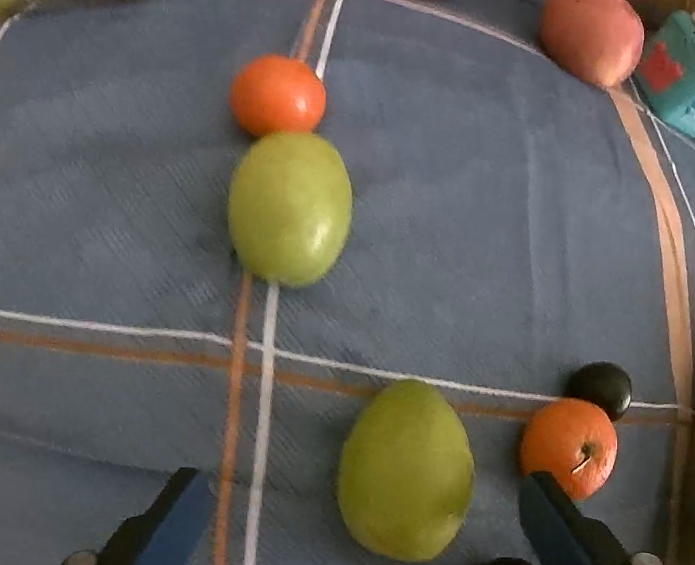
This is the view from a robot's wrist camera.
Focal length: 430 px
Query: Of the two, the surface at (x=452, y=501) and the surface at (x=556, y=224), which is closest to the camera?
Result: surface at (x=452, y=501)
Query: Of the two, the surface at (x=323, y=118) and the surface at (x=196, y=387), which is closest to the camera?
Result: surface at (x=196, y=387)
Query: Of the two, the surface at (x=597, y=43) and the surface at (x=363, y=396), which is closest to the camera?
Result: surface at (x=363, y=396)
